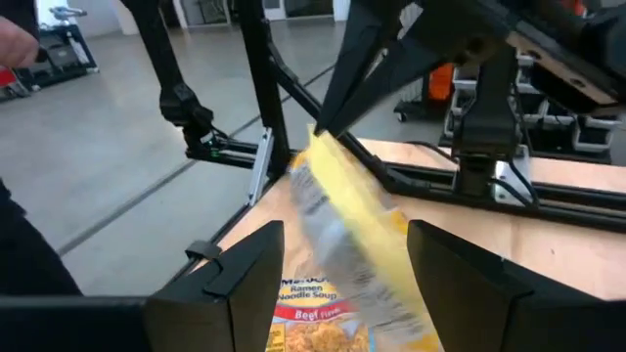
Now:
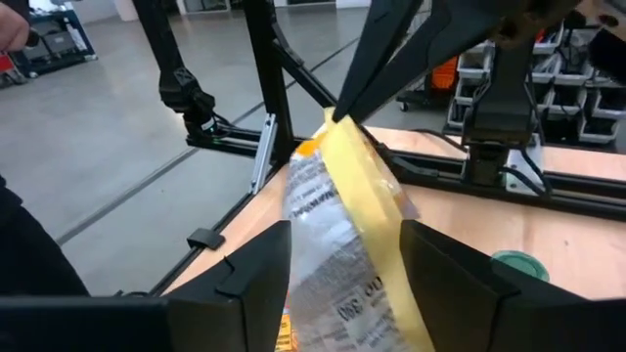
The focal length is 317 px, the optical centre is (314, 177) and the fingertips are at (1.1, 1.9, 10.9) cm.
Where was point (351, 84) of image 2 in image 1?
[328, 104]
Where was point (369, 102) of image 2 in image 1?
[344, 120]
